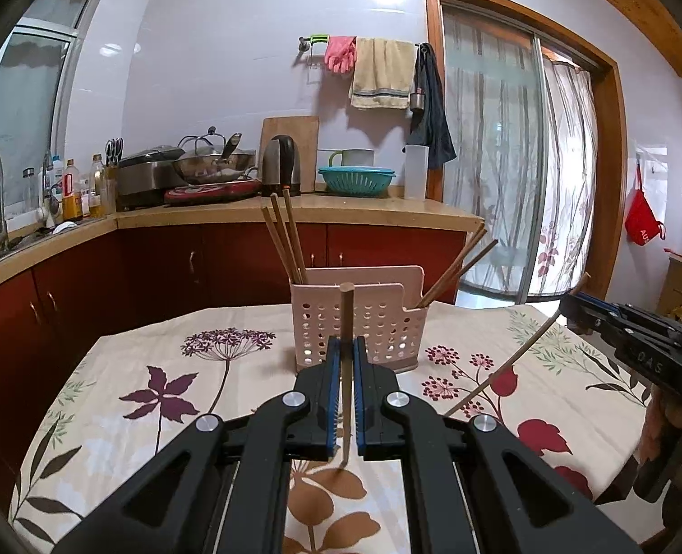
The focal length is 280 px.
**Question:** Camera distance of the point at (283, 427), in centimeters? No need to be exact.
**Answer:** around 7 centimeters

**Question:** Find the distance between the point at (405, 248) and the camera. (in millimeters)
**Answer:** around 707 millimeters

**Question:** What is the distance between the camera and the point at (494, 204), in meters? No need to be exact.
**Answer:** around 1.37 meters

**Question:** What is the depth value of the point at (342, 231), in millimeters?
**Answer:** around 697 millimeters

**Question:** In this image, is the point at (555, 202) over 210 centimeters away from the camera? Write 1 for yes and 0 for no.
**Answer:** 0

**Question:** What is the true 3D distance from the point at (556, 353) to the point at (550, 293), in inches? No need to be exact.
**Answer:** around 60 inches

